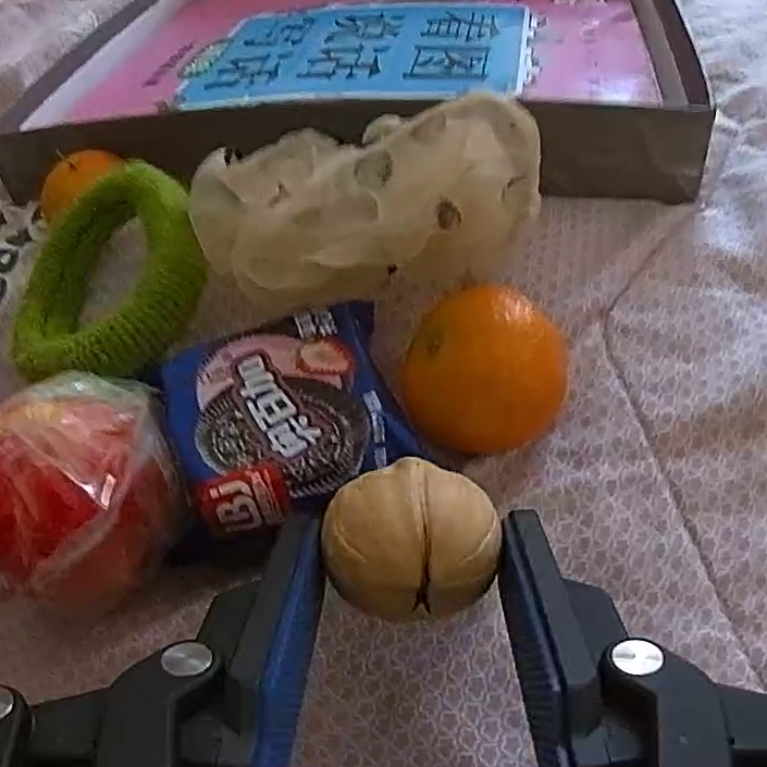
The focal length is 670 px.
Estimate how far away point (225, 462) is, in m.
0.143
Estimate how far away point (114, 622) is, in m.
0.137
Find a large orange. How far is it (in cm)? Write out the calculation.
Location: (485, 368)
Opposite edges: (449, 451), (522, 295)
Apparent size = sqrt((522 - 449)^2 + (451 - 295)^2) = 172 px
Actual size: about 4.0 cm
Distance from the camera = focal length * actual size / apparent size = 670 * 4.0 / 172 = 15.6 cm
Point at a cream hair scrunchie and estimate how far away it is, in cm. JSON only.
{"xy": [368, 207], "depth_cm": 13.9}
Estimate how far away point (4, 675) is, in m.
0.130
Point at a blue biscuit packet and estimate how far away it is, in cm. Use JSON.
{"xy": [282, 427], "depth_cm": 15.0}
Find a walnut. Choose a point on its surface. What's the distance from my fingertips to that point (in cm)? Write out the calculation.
Where the fingertips would meet: pixel (419, 544), depth: about 12.9 cm
Walnut: pixel (410, 540), depth: about 10.3 cm
Ahead = object depth - fingertip depth = 10.3 - 12.9 = -2.6 cm
Right of the fingertips: about -0.2 cm
Down from the fingertips: about -0.8 cm
Straight-line distance = sqrt(ahead^2 + right^2 + down^2) = sqrt((-2.6)^2 + (-0.2)^2 + (-0.8)^2) = 2.7 cm
